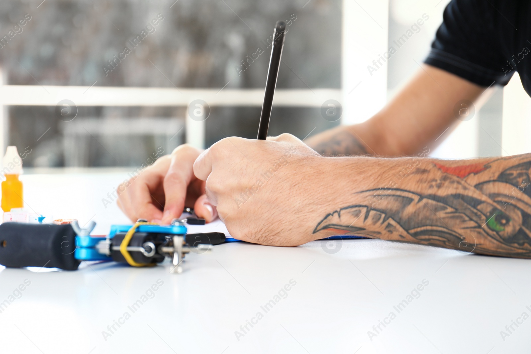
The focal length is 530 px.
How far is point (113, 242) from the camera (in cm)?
36.6
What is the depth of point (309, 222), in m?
0.444
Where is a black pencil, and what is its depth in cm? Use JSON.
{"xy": [271, 78], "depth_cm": 50.5}
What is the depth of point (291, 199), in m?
0.454
